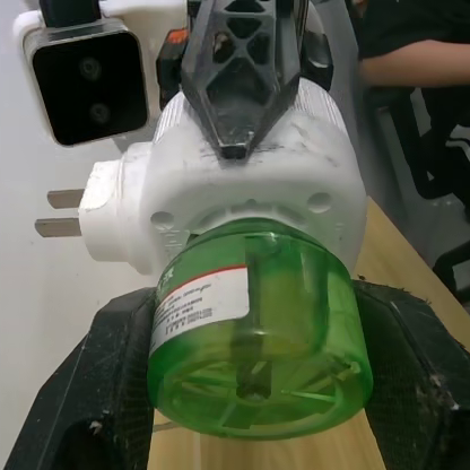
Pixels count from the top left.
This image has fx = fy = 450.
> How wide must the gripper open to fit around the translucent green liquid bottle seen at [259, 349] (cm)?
approximately 3.6 centimeters
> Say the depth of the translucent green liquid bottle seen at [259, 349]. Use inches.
approximately 2.8 inches
